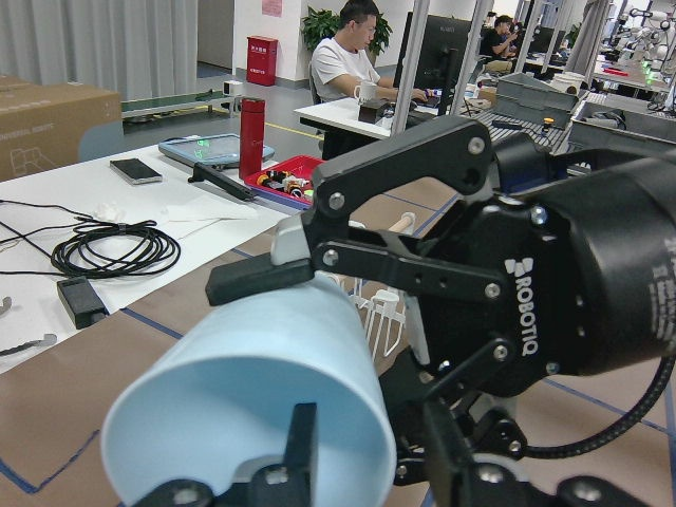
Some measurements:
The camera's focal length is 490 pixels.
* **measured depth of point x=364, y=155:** 16.5 cm
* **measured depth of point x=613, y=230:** 16.0 cm
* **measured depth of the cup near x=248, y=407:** 17.9 cm
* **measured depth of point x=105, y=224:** 101.4 cm
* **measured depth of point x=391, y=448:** 14.4 cm
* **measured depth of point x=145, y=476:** 15.7 cm
